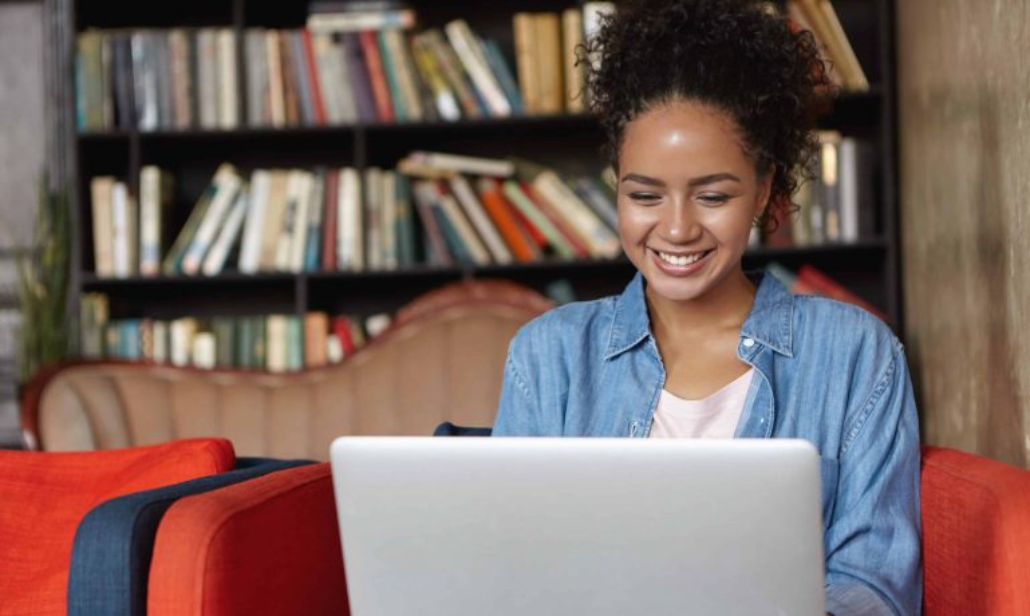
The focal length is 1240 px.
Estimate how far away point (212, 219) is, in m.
3.270
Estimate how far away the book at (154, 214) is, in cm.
328.7
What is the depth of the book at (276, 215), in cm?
325.2
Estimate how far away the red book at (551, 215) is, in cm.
320.1
